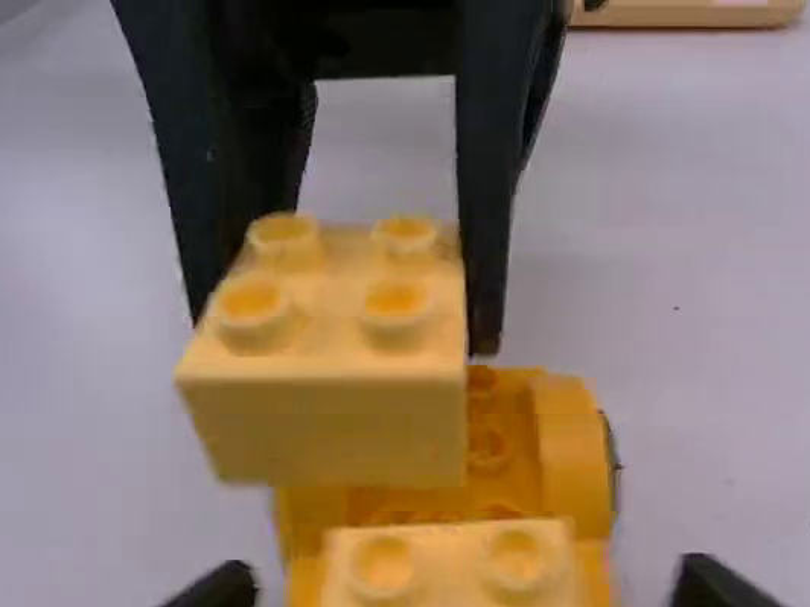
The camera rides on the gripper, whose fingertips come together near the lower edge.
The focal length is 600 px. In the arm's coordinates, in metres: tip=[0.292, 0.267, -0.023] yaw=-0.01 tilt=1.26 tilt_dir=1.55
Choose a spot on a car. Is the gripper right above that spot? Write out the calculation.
Car: pixel (573, 458)
Where the gripper would land: (469, 591)
Error right in the picture ≈ 0.017 m
Error up in the picture ≈ 0.015 m
Picture right, in the arm's axes = (cos(yaw), sin(yaw)) = (cos(-0.01), sin(-0.01)) = (1.000, -0.010)
Picture up, in the arm's axes = (-sin(yaw), cos(yaw)) = (0.010, 1.000)
Move = error right × picture right + error up × picture up = 0.017 × (1.000, -0.010) + 0.015 × (0.010, 1.000) = (0.017, 0.015) m
Goal = tip + move = (0.292, 0.267) + (0.017, 0.015) = (0.309, 0.282) m
Length of the move = √(0.017² + 0.015²) = 0.023 m
Lined up (within 0.02 m)? 0.023 ≥ 0.02, so no
